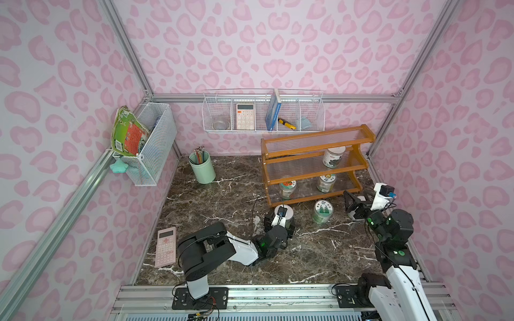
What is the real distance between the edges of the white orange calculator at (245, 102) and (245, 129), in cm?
12.5
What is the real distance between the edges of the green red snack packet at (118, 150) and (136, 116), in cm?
16.6
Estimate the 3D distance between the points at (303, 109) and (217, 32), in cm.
49.9
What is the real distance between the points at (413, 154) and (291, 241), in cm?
69.8
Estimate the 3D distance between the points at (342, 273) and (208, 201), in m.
0.690
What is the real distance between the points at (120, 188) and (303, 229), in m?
0.786
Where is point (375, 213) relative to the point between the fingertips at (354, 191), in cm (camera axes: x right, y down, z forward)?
2.4, 6.1, -9.9
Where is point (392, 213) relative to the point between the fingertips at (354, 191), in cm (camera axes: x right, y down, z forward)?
2.7, 4.4, -18.3
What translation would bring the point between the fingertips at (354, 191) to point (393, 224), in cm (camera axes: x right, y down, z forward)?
2.2, 7.2, -19.4
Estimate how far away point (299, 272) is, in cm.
80.9
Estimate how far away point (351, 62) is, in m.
0.875
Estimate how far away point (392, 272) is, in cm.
53.5
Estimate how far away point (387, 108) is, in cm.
104.2
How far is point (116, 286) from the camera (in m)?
0.757
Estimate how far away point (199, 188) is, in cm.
108.1
